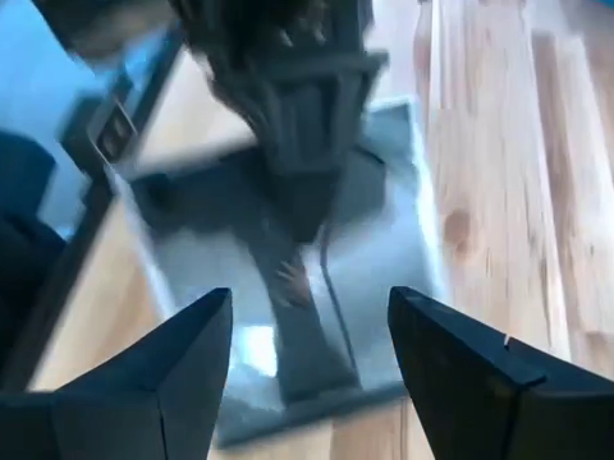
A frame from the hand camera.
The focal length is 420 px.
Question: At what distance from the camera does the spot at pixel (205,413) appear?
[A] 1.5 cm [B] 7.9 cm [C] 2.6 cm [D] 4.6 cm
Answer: B

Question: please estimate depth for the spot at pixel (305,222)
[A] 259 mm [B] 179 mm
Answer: B

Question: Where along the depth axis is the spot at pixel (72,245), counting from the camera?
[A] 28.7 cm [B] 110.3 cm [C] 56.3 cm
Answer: A

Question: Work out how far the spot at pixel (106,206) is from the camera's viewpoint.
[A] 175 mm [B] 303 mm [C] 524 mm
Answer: B

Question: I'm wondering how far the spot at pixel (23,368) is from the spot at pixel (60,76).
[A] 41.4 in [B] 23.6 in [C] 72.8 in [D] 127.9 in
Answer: C

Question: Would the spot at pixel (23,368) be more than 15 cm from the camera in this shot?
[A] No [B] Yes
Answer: B

